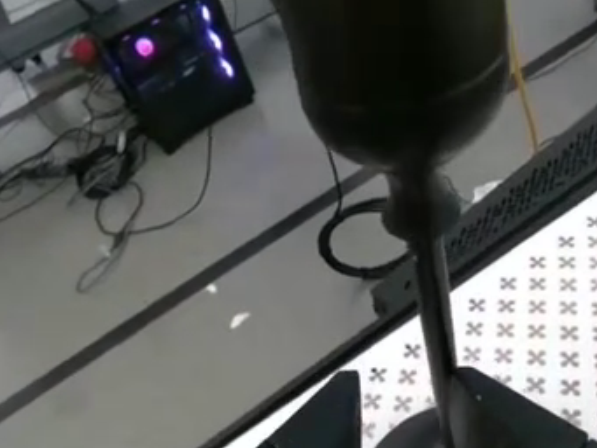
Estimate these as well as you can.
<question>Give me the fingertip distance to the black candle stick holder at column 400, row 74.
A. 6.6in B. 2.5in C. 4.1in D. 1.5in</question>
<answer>B</answer>
